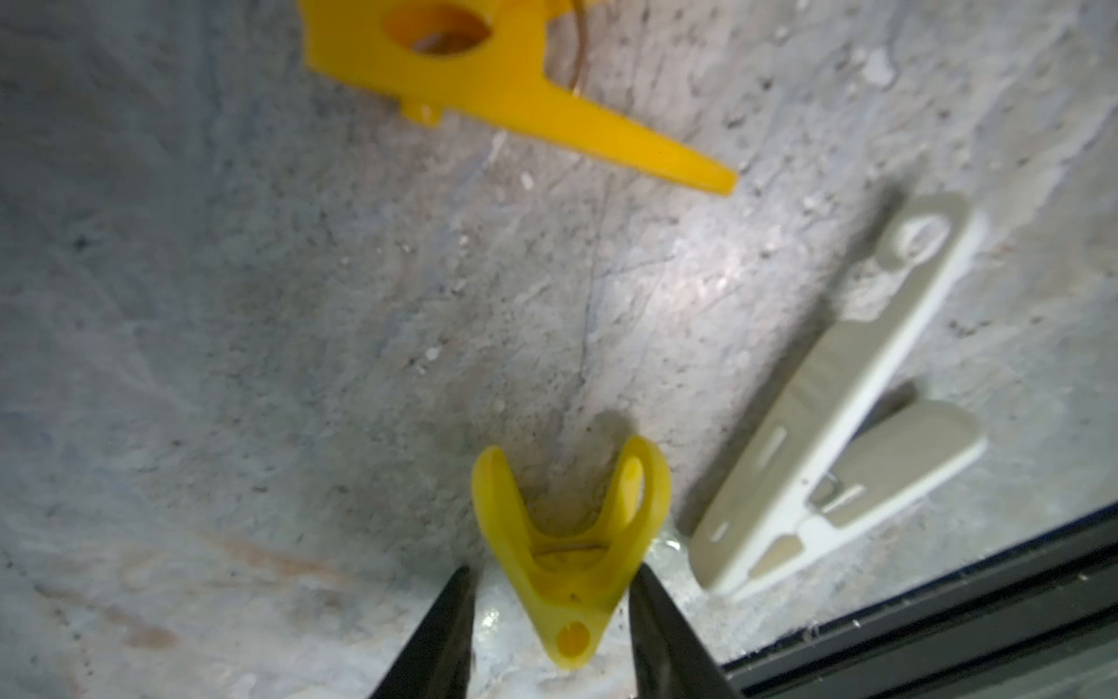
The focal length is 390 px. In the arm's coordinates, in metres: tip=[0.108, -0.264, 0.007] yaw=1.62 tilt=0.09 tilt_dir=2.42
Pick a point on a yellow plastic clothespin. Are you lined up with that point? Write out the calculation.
Yellow plastic clothespin: pixel (569, 546)
Where the gripper would land: (552, 578)
Error right in the image ≈ 0.004 m
Error up in the image ≈ 0.014 m
Image right, in the arm's axes = (cos(yaw), sin(yaw)) = (cos(1.62), sin(1.62)) = (-0.049, 0.999)
Image up, in the arm's axes = (-sin(yaw), cos(yaw)) = (-0.999, -0.049)
Move = error right × image right + error up × image up = 0.004 × (-0.049, 0.999) + 0.014 × (-0.999, -0.049) = (-0.014, 0.003) m
Target = tip + move = (0.108, -0.264) + (-0.014, 0.003) = (0.094, -0.261) m
Distance to move = √((-0.014)² + 0.003²) = 0.014 m
Lined up (within 0.02 m)? 0.014 < 0.02, so yes
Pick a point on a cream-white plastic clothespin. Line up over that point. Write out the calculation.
Cream-white plastic clothespin: pixel (848, 423)
Where the gripper would land: (552, 578)
Error right in the image ≈ 0.051 m
Error up in the image ≈ 0.047 m
Image right, in the arm's axes = (cos(yaw), sin(yaw)) = (cos(1.62), sin(1.62)) = (-0.049, 0.999)
Image up, in the arm's axes = (-sin(yaw), cos(yaw)) = (-0.999, -0.049)
Move = error right × image right + error up × image up = 0.051 × (-0.049, 0.999) + 0.047 × (-0.999, -0.049) = (-0.049, 0.049) m
Target = tip + move = (0.108, -0.264) + (-0.049, 0.049) = (0.059, -0.215) m
Distance to move = √((-0.049)² + 0.049²) = 0.069 m
Lined up before the move (within 0.02 m)? 0.069 ≥ 0.02, so no
